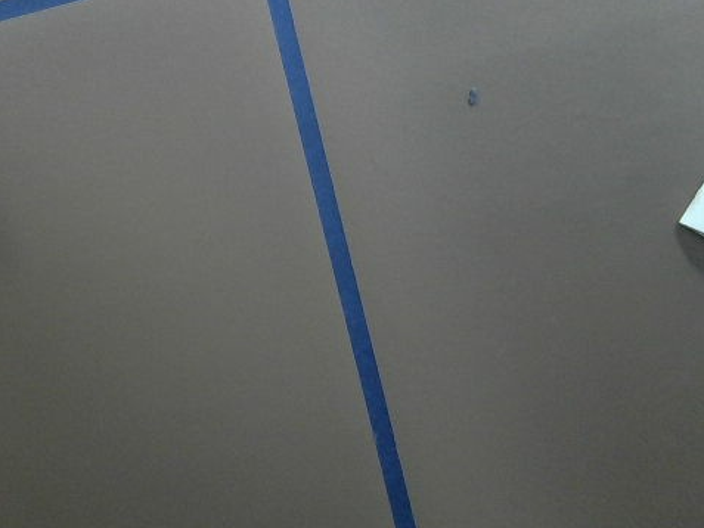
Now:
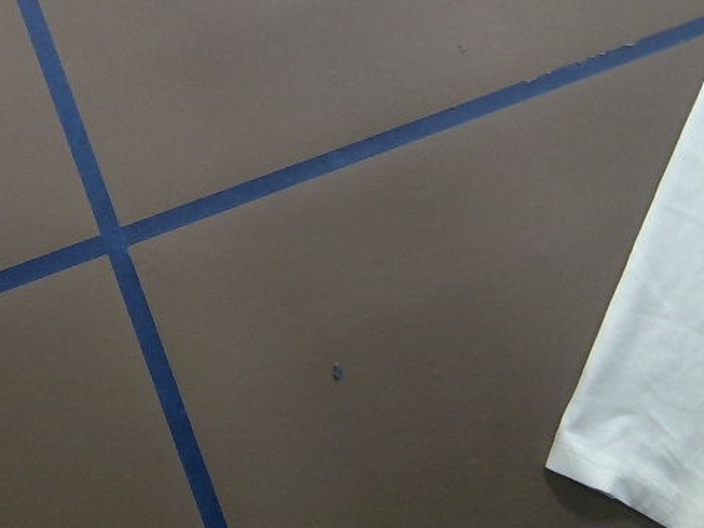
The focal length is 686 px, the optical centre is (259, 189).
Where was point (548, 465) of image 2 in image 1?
[682, 220]
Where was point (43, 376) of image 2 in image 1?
[185, 65]
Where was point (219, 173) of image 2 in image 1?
out of view
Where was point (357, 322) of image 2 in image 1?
[502, 50]
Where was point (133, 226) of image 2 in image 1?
out of view
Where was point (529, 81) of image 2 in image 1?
out of view
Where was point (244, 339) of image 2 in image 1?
[382, 54]
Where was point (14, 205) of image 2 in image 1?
out of view
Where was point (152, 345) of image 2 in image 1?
[290, 48]
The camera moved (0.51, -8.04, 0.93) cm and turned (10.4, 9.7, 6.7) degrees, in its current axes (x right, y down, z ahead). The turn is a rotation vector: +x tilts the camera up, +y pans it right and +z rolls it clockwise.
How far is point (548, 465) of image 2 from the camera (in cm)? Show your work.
Match in image 1: (682, 220)
Lens distortion: small
Corrected for the turn = (682, 220) rotated by (-10.4, -9.7, -6.7) degrees = (549, 299)
Disparity in y = 299 - 465 = -166 px
Pixels from centre = 299 - 189 = 110 px
Depth = (focal length × move down - pixels from centre × move ahead) / disparity = (686 × (-8.04) - 110 × 0.93) / (-166) = (-5515.44 - 102.3) / (-166) = -5617.74 / (-166) = 33.8 cm
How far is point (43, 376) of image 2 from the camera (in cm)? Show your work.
Match in image 1: (185, 65)
Lens distortion: small
Corrected for the turn = (185, 65) rotated by (-10.4, -9.7, -6.7) degrees = (59, 205)
Disparity in y = 205 - 376 = -171 px
Pixels from centre = 205 - 189 = 16 px
Depth = (focal length × move down - pixels from centre × move ahead) / disparity = (686 × (-8.04) - 16 × 0.93) / (-171) = (-5515.44 - 14.88) / (-171) = -5530.32 / (-171) = 32.3 cm
